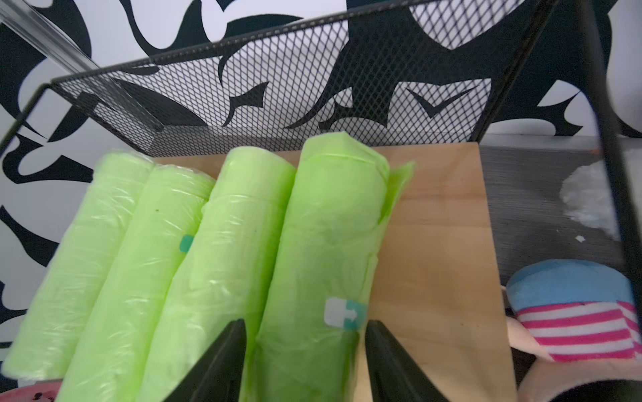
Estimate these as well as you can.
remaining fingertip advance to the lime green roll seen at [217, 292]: 0.8 centimeters
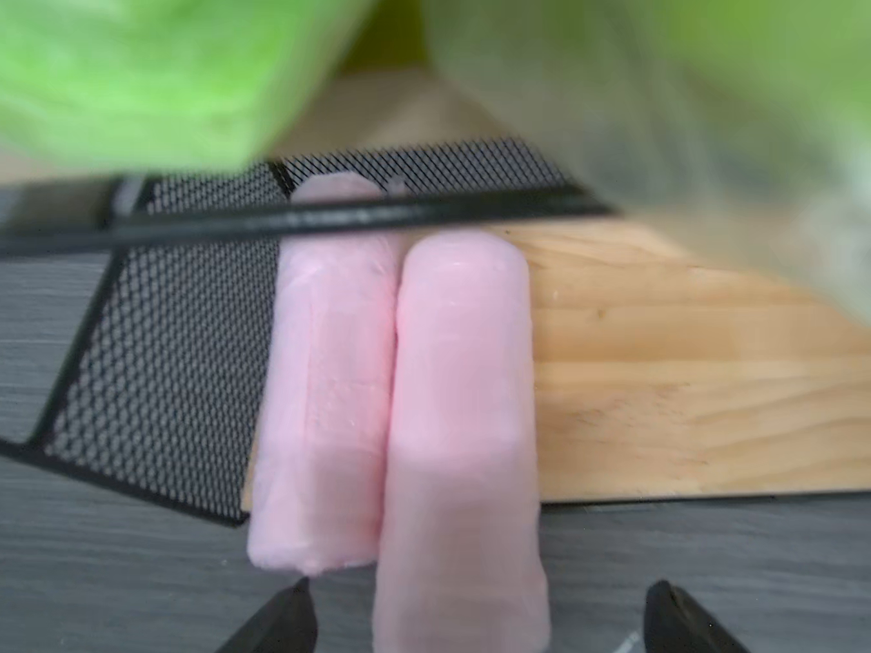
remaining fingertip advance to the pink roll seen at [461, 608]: 1.3 centimeters
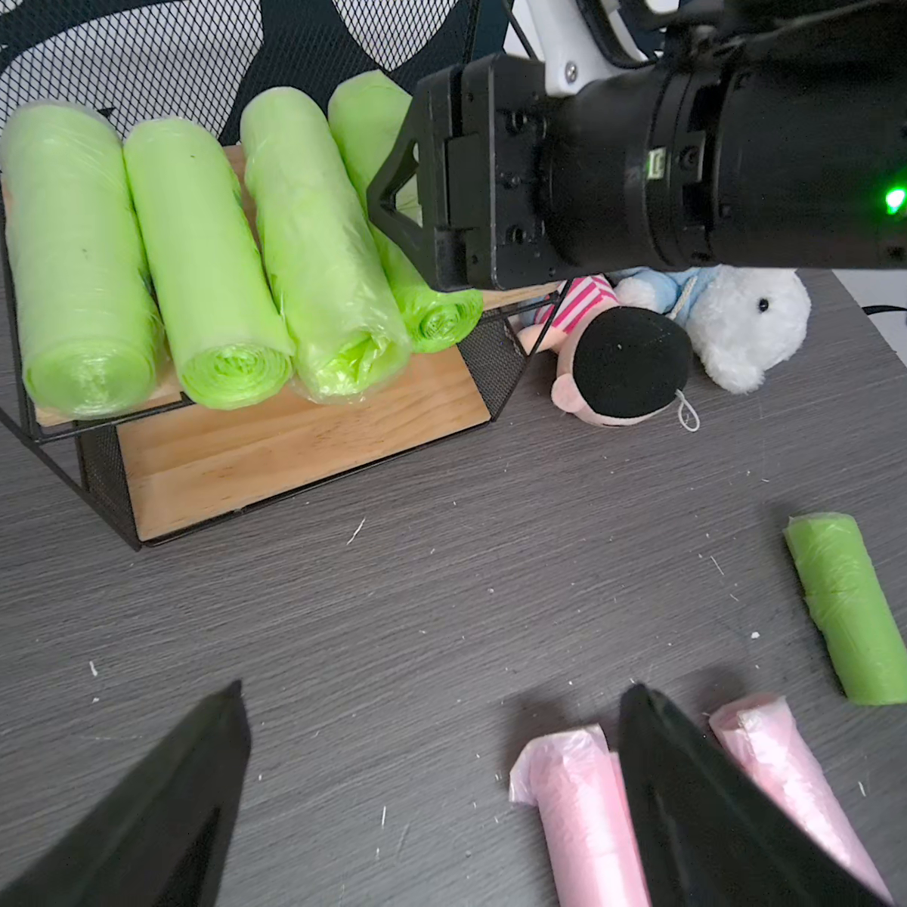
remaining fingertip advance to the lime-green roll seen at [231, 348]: 13.4 centimeters
